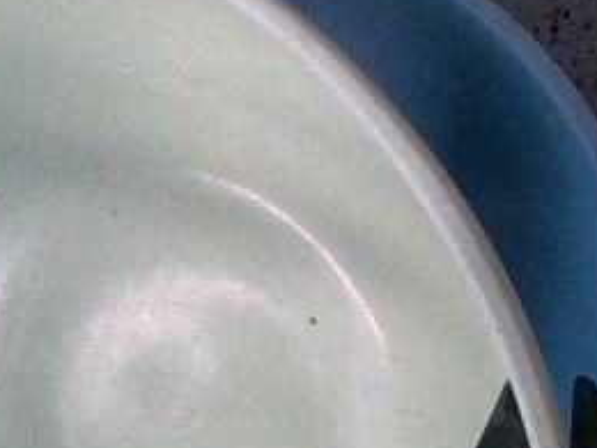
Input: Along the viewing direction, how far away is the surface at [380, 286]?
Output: 12.3cm
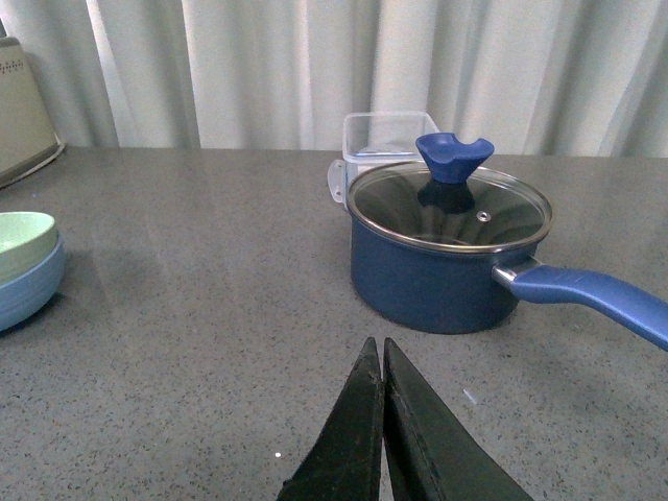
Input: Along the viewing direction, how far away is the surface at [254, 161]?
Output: 70.5cm
